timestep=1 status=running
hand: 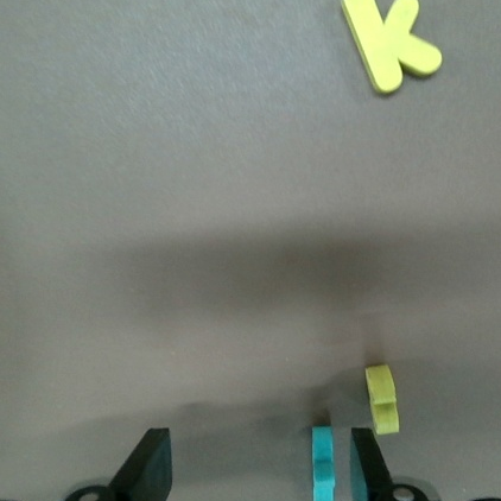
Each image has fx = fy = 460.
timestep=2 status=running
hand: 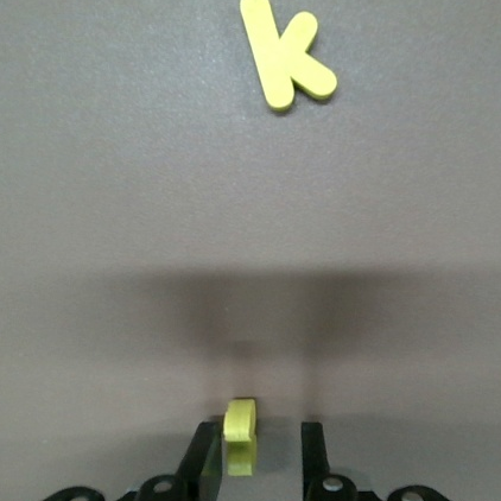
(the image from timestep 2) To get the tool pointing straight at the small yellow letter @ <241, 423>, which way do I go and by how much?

0.005 m to the left, 0.015 m up

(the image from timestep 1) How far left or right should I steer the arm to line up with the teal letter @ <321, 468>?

0.023 m to the right

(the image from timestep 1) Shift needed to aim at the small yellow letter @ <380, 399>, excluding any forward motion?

0.043 m to the right, 0.019 m up

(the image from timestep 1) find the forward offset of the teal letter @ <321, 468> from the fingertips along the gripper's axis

roughly 0.013 m

